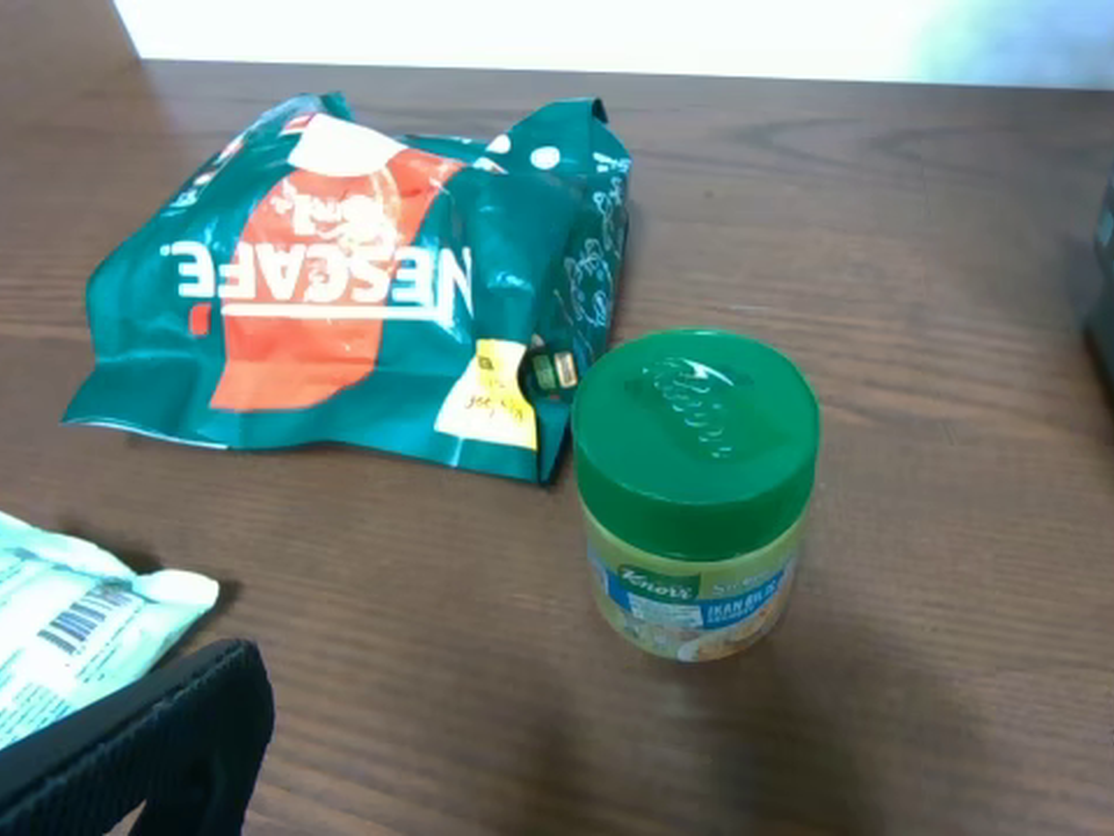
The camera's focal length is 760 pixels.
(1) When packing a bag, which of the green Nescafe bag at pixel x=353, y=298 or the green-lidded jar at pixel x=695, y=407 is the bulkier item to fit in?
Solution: the green Nescafe bag
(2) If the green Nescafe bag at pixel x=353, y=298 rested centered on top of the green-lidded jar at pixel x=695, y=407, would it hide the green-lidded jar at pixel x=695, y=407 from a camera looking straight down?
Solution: yes
